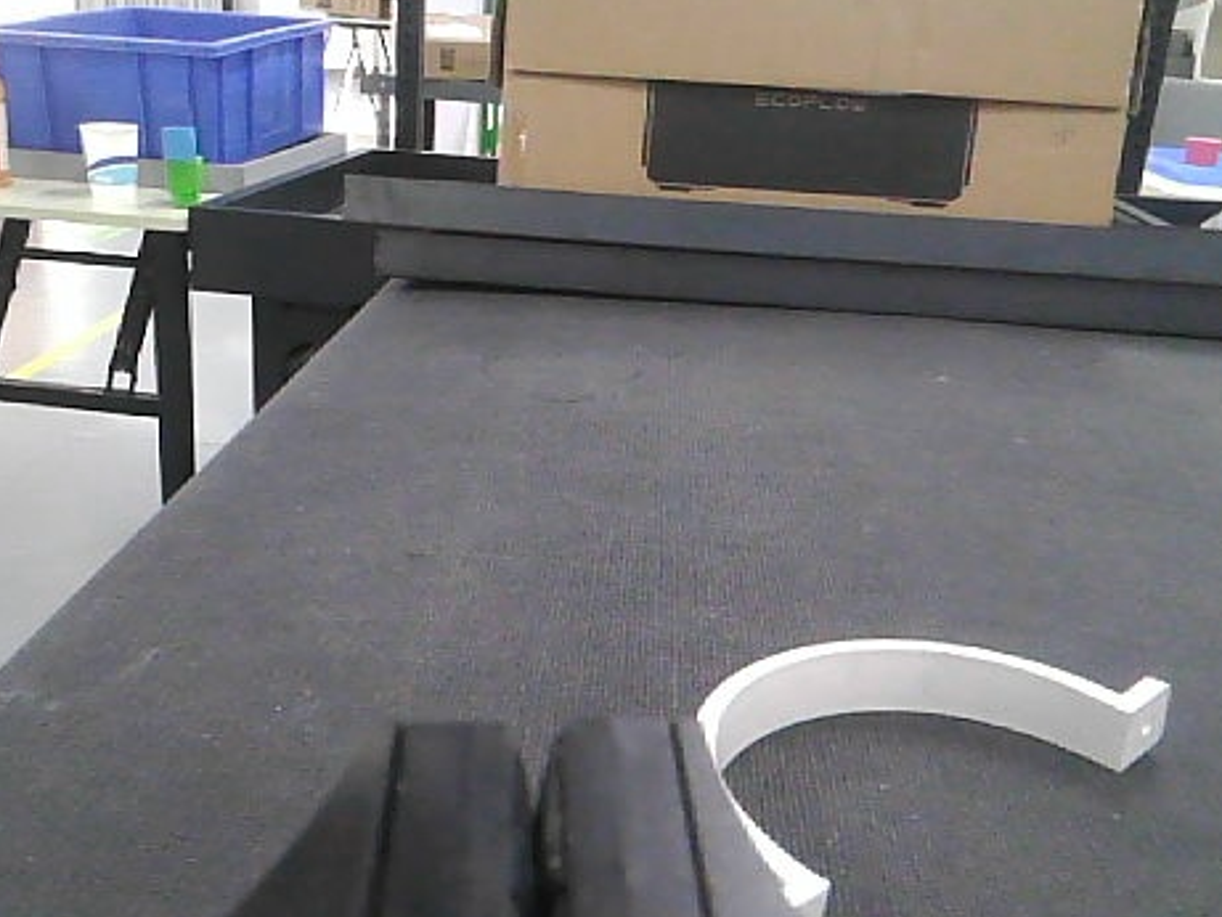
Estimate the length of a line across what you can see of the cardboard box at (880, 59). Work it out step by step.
Real size: about 45.8 cm
Opposite edges: (502, 38), (1130, 74)
Size in the image = sqrt((1130 - 502)^2 + (74 - 38)^2) = 629 px
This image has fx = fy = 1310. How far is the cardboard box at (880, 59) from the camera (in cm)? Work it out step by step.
Depth = focal length * real size / size in the image = 1310 * 45.8 / 629 = 95.4 cm
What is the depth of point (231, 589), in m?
0.525
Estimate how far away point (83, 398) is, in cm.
156.5
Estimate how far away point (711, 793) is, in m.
0.098
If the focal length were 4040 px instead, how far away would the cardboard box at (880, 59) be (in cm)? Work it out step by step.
Depth = focal length * real size / size in the image = 4040 * 45.8 / 629 = 294.2 cm
